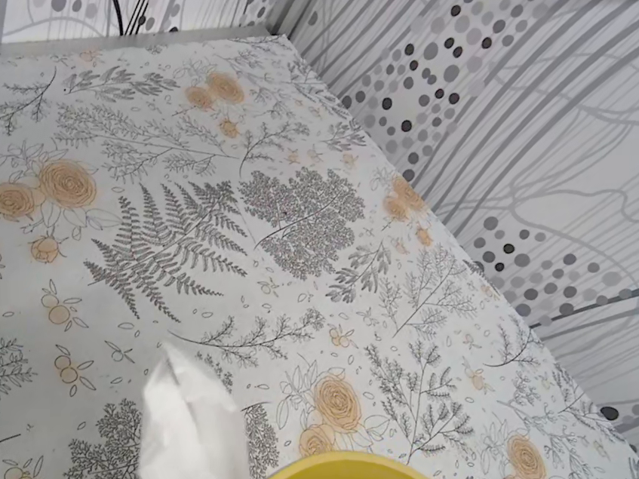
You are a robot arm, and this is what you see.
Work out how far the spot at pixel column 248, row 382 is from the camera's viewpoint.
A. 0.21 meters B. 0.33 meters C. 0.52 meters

B

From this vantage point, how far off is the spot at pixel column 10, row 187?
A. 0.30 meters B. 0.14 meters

A

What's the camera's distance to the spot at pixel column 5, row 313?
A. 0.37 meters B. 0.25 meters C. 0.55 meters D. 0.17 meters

B

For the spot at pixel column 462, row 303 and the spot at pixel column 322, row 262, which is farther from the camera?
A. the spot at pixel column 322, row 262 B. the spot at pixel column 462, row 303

B

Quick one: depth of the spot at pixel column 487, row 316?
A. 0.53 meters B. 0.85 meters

A

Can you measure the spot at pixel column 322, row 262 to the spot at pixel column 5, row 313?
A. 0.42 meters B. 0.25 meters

B

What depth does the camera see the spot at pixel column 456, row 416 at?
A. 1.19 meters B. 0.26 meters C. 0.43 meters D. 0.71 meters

C

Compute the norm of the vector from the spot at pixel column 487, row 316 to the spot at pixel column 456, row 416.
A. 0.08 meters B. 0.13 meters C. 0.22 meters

B

